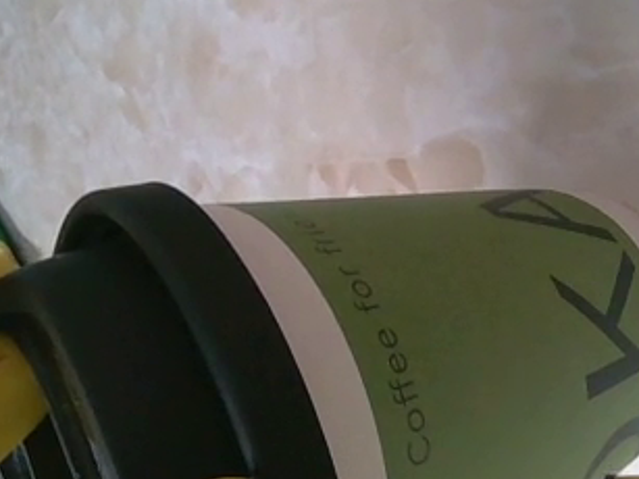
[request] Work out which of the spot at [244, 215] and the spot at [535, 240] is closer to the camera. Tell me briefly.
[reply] The spot at [244, 215], by the look of it.
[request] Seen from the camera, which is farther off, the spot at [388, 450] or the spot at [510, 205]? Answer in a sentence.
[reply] The spot at [510, 205] is further.
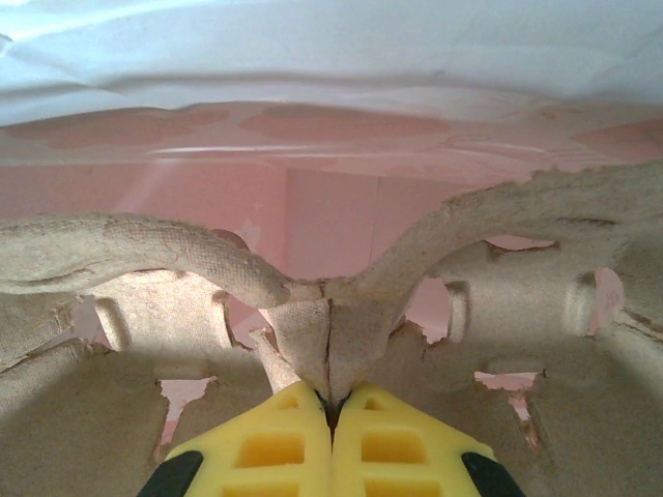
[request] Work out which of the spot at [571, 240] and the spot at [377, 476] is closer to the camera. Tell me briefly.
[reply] The spot at [377, 476], by the look of it.
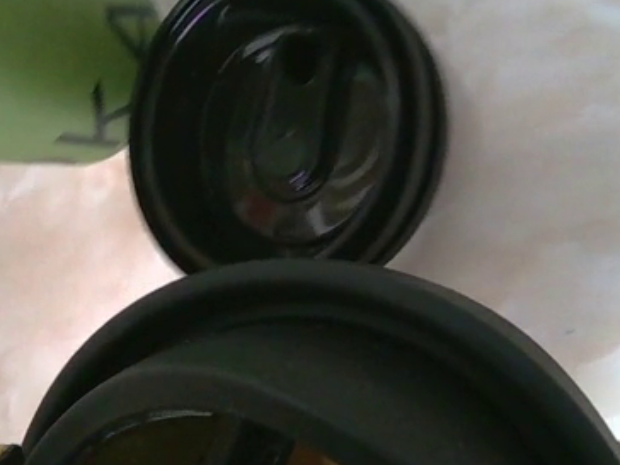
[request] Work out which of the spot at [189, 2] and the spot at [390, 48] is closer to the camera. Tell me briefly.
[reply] The spot at [390, 48], by the look of it.
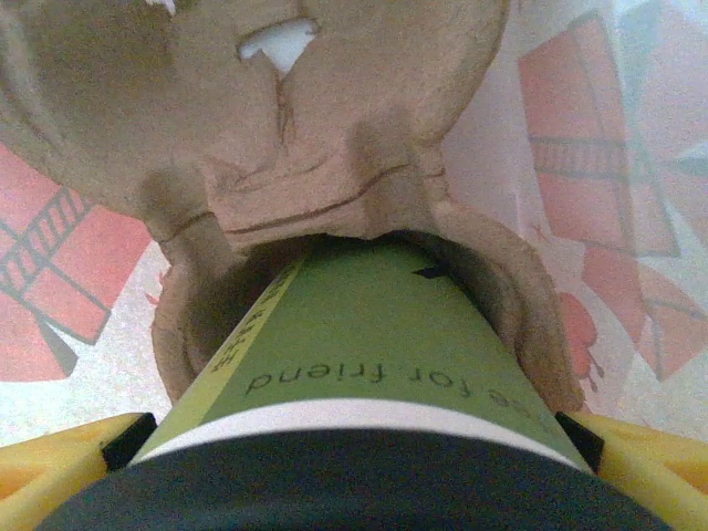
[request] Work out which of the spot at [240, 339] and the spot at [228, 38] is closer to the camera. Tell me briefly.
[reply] The spot at [240, 339], by the look of it.
